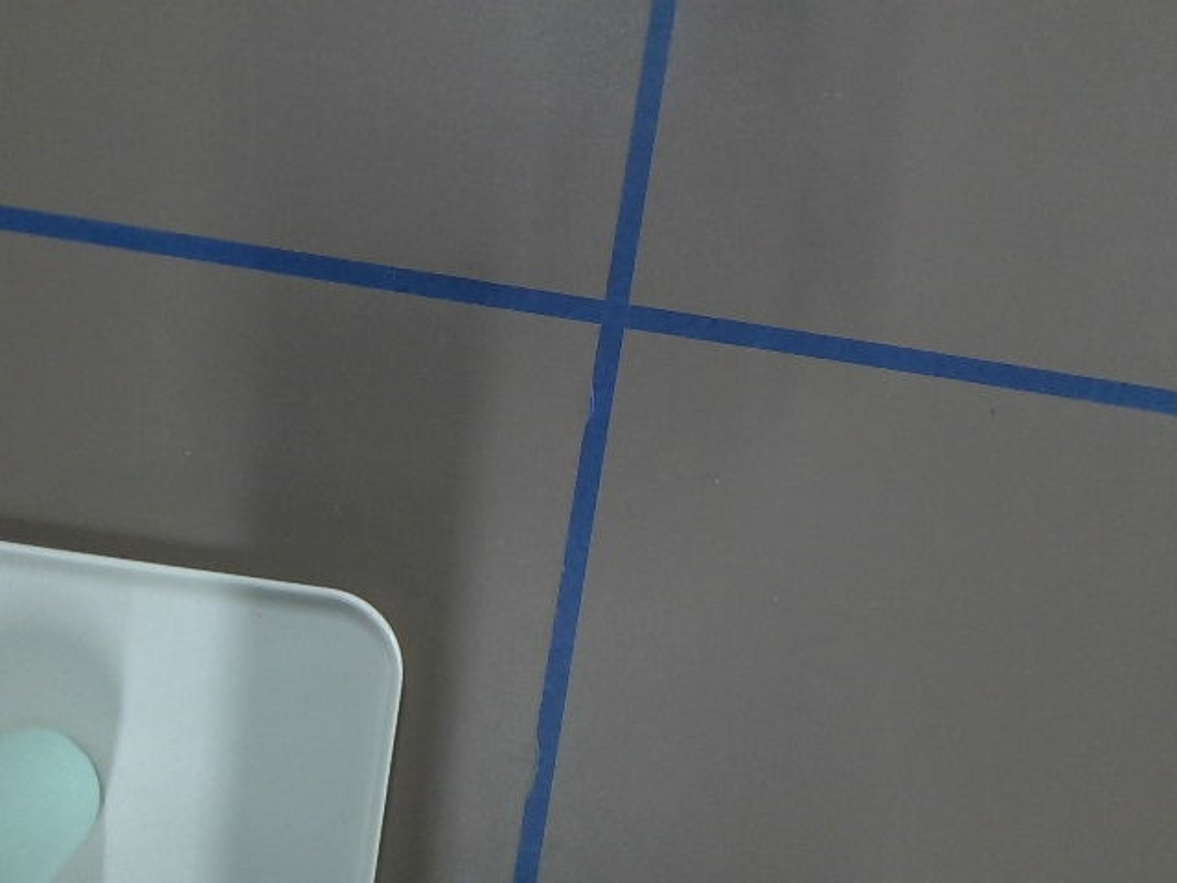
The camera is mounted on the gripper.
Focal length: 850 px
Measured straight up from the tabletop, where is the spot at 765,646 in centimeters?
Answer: approximately 0.0 cm
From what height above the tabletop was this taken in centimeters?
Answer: approximately 35.7 cm
